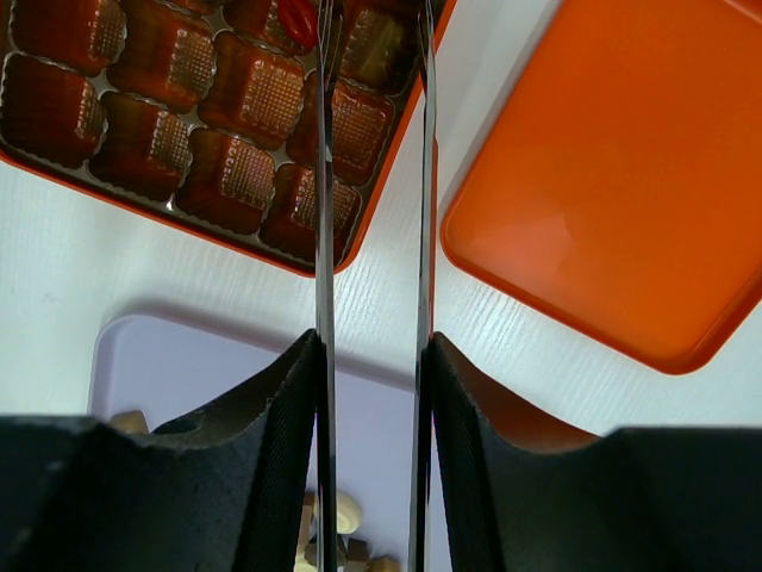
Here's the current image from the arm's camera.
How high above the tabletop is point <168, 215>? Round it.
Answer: It's 6 centimeters up.
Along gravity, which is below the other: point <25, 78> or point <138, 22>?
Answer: Point <138, 22> is lower.
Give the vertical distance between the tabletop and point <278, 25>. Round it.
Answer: Its height is 2 centimeters.
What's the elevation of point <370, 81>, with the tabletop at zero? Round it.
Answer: It's 2 centimeters up.
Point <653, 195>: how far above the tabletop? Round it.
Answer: Its height is 0 centimeters.
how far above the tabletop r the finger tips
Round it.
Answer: The drop is 13 centimeters.
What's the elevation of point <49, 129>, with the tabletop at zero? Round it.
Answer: It's 3 centimeters up.
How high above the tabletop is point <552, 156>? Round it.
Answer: It's 0 centimeters up.
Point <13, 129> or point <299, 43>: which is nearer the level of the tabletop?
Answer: Point <299, 43> is lower.
